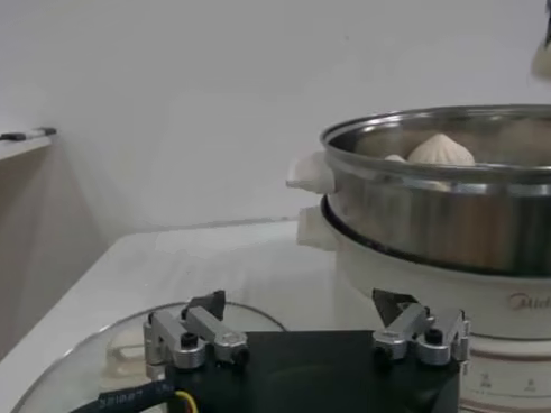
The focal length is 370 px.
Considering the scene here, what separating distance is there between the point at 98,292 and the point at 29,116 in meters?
0.37

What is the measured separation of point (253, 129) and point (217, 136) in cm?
6.8

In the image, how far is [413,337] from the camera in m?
0.16

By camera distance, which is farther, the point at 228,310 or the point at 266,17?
the point at 266,17

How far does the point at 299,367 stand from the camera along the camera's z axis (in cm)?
14.9

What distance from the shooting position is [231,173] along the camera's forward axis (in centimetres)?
70.5

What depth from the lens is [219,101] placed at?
0.66 metres

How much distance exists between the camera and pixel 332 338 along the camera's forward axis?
0.17 meters

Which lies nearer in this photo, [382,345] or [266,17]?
[382,345]

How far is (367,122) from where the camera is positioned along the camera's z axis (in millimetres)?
435

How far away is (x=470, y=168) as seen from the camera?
0.22 metres

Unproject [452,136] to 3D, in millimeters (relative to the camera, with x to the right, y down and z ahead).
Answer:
(213, -84, 438)

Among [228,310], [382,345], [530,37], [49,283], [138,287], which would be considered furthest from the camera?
[49,283]

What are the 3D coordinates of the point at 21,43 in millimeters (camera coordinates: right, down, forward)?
(-436, -280, 635)

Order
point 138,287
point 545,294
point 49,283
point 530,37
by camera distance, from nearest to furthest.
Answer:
point 545,294, point 138,287, point 530,37, point 49,283

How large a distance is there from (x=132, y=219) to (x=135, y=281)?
0.677 feet

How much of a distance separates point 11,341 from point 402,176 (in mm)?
975

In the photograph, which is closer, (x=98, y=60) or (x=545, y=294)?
(x=545, y=294)

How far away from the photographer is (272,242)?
64.4 centimetres

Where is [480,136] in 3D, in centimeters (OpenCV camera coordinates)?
(24.3, -8.3, 43.1)

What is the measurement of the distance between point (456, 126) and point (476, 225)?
0.814ft

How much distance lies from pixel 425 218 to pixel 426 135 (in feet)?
0.77

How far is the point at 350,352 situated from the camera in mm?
156
